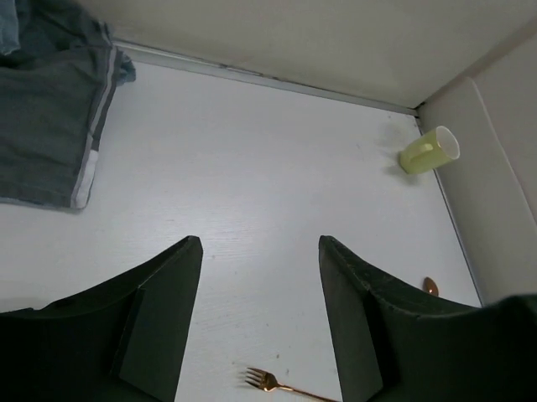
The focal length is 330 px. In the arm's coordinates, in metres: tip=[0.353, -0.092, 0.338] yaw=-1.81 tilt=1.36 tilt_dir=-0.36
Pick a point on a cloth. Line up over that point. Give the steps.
Cloth: pixel (59, 81)
Where the gripper would land: (141, 315)
Offset right in the picture ≈ -0.144 m
Offset up in the picture ≈ 0.254 m
Picture right, in the arm's axes = (cos(yaw), sin(yaw)) = (cos(-1.81), sin(-1.81)) = (-0.237, -0.972)
Picture up, in the arm's axes = (-sin(yaw), cos(yaw)) = (0.972, -0.237)
Move = offset right × picture right + offset up × picture up = -0.144 × (-0.237, -0.972) + 0.254 × (0.972, -0.237) = (0.281, 0.080) m
New position = tip + move = (0.353, -0.092) + (0.281, 0.080) = (0.634, -0.012) m
Length of the move = √(0.281² + 0.080²) = 0.292 m
Lined up already (within 0.02 m)? 0.292 ≥ 0.02, so no
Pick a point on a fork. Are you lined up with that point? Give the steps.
Fork: pixel (263, 380)
Where the gripper would land: (141, 315)
Offset right in the picture ≈ 0.176 m
Offset up in the picture ≈ -0.077 m
Picture right, in the arm's axes = (cos(yaw), sin(yaw)) = (cos(-1.81), sin(-1.81)) = (-0.237, -0.972)
Picture up, in the arm's axes = (-sin(yaw), cos(yaw)) = (0.972, -0.237)
Move = offset right × picture right + offset up × picture up = 0.176 × (-0.237, -0.972) + (-0.077) × (0.972, -0.237) = (-0.117, -0.153) m
New position = tip + move = (0.353, -0.092) + (-0.117, -0.153) = (0.236, -0.245) m
Length of the move = √((-0.117)² + (-0.153)²) = 0.193 m
Lined up (within 0.02 m)? 0.193 ≥ 0.02, so no
